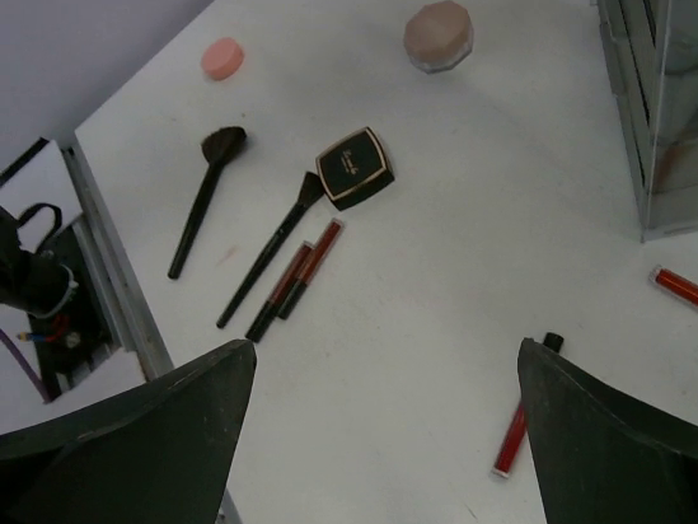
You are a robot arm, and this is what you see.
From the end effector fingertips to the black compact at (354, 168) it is fourteen inches.
